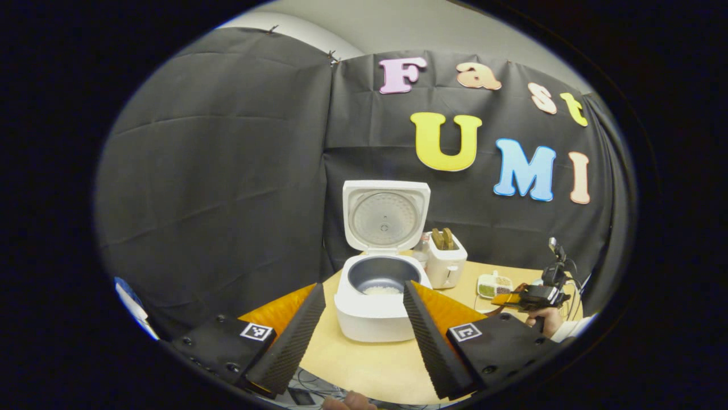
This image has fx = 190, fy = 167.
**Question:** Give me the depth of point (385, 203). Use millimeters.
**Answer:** 562

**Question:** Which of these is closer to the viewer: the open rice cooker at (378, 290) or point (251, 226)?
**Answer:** open rice cooker at (378, 290)

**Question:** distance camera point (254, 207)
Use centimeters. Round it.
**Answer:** 76

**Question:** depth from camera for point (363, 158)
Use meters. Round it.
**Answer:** 1.05

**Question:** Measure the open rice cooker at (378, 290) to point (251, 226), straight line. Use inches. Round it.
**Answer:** 26

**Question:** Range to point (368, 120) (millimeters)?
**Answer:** 1004

